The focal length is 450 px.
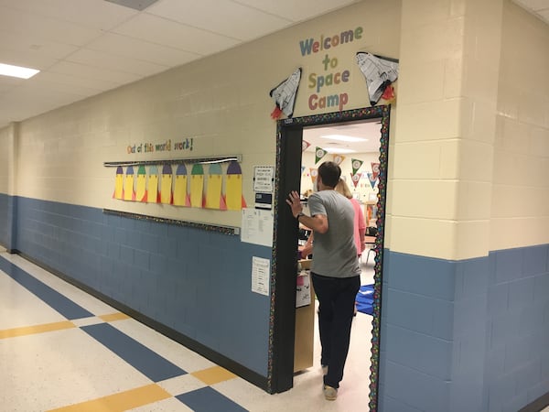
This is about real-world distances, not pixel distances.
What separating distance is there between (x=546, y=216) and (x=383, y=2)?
5.85 feet

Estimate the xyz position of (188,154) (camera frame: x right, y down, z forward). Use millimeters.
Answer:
(-770, -465, 4070)

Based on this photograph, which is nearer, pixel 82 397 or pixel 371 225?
pixel 82 397

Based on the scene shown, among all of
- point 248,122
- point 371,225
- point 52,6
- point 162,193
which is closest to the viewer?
point 52,6

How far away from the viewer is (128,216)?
4934 millimetres

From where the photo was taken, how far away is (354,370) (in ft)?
12.1

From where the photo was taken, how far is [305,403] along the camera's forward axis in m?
3.08

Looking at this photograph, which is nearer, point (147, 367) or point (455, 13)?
point (455, 13)

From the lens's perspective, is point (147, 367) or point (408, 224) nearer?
point (408, 224)

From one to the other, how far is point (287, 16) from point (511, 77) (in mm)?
1387

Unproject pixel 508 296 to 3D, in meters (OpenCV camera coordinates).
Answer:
(1.38, 0.53, 2.68)

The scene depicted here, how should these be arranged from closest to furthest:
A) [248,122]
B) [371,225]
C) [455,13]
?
[455,13]
[248,122]
[371,225]

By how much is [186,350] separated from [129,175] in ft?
6.69

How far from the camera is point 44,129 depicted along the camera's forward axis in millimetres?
7461

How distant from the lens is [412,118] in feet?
7.38

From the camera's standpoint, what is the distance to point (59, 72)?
468cm

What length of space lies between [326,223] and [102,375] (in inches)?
80.2

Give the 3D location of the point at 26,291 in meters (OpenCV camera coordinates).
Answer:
(-3.20, 1.10, 5.82)

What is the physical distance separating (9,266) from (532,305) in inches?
293

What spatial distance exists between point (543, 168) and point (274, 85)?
1.88 meters

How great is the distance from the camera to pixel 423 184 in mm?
2205

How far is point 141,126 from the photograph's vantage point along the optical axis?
15.6ft

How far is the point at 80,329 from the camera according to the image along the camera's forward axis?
444cm
